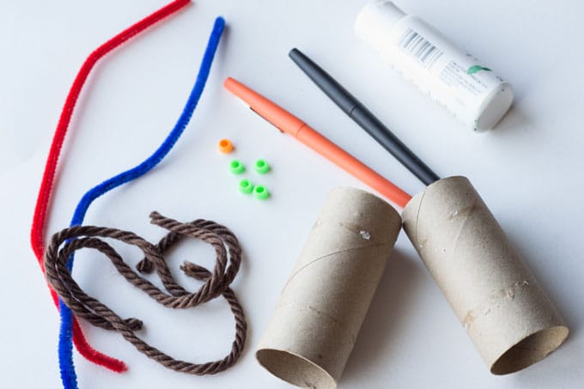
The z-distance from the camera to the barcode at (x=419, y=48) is 64 centimeters.
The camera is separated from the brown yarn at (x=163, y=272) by 60 centimeters.
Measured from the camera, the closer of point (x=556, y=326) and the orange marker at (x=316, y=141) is point (x=556, y=326).
